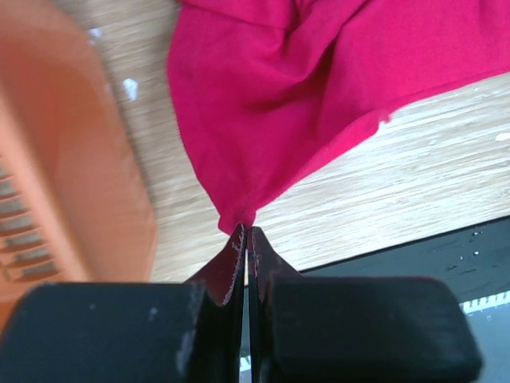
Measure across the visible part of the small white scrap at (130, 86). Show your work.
Real size ≈ 1.7 cm
Edges: (130, 78), (130, 100)
Apparent size = 100 - 78 = 22 px
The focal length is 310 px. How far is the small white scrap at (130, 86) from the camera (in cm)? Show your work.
Depth = focal length × real size / apparent size = 310 × 1.7 / 22 = 24.0 cm
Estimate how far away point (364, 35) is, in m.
0.239
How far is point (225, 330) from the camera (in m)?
0.050
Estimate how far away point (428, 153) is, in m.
0.298
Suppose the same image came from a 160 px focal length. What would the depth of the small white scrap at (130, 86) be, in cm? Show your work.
Depth = focal length × real size / apparent size = 160 × 1.7 / 22 = 12.4 cm
